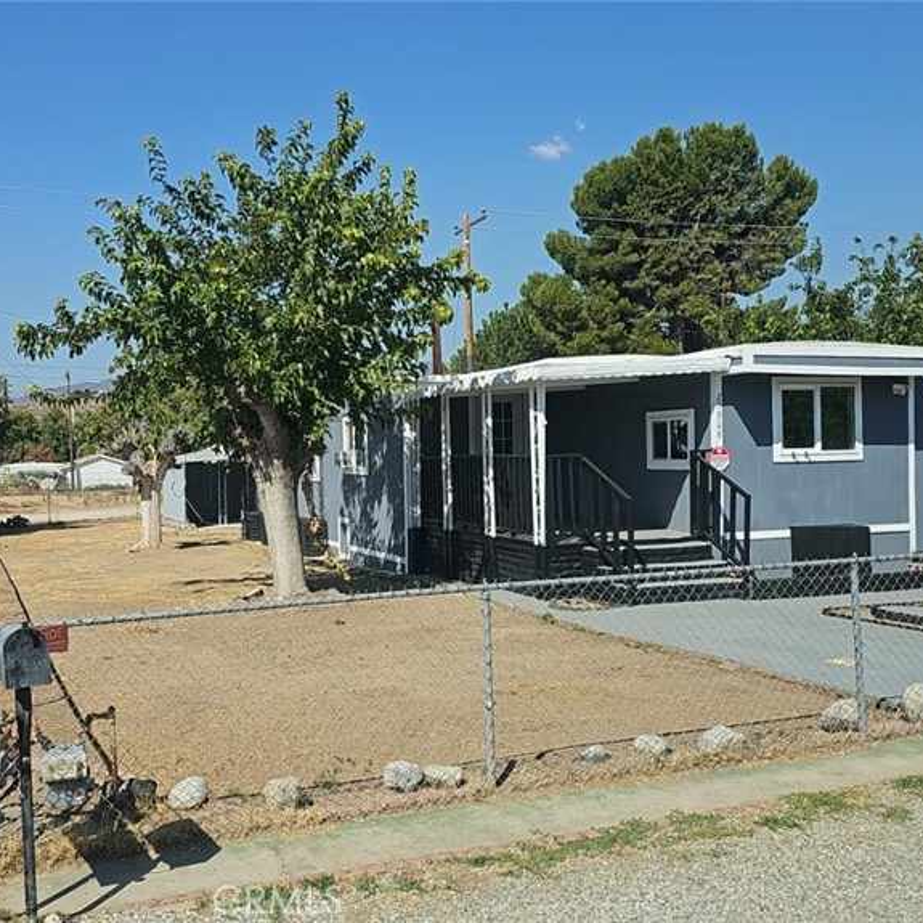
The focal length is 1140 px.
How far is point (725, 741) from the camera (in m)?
6.840
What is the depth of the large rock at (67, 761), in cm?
502.3
